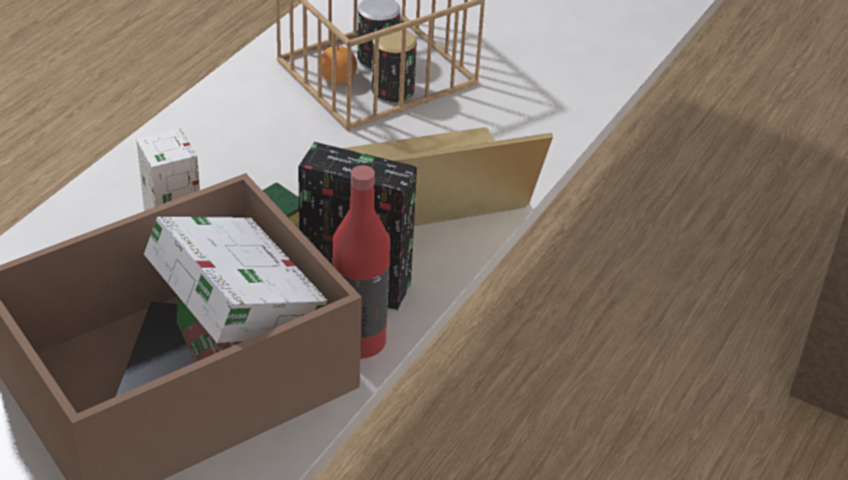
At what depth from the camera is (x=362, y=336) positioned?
6.530 ft

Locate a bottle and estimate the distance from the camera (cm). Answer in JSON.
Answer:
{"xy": [365, 260], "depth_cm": 189.8}

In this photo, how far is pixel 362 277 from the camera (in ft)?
6.29

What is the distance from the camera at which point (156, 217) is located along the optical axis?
6.499 ft

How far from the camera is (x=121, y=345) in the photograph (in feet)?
6.61

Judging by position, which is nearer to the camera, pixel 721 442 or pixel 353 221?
pixel 353 221

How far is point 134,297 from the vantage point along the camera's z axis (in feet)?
6.71

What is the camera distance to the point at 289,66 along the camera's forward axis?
2524mm

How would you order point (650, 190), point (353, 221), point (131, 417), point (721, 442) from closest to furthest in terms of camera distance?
point (131, 417)
point (353, 221)
point (721, 442)
point (650, 190)

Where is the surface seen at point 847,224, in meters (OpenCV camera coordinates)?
(0.785, -0.029, 2.688)

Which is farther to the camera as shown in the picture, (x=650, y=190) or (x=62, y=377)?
(x=650, y=190)

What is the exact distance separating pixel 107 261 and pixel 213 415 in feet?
0.96

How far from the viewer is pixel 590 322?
314.2 centimetres

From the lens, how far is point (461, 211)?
7.337 ft

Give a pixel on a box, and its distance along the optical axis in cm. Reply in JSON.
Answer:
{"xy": [230, 275], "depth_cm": 184.5}

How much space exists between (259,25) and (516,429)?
156.5cm

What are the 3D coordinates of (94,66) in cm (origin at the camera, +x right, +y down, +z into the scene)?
(-85.8, -45.2, 378.0)

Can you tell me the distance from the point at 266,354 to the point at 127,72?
83.01 inches

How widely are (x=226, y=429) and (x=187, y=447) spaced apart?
56mm
